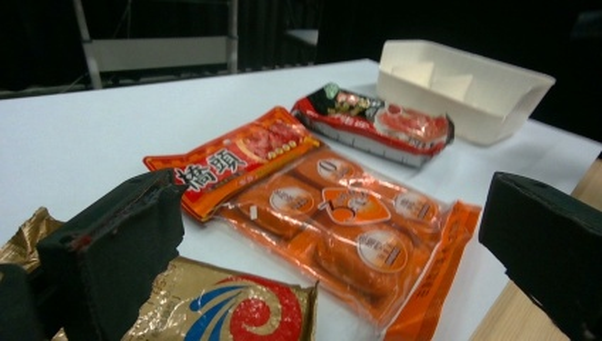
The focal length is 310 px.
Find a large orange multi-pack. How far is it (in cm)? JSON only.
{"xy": [371, 236], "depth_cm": 22.1}
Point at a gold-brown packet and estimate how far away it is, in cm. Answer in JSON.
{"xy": [212, 301], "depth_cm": 16.3}
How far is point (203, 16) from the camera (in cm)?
195.1
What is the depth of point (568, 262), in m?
0.063
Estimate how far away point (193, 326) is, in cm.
15.2
